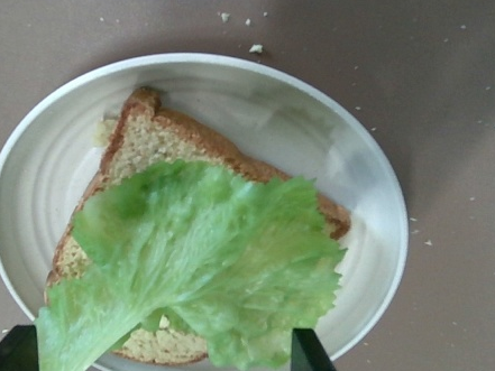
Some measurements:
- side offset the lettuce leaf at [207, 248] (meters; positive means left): -0.014
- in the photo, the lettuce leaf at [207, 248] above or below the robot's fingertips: above
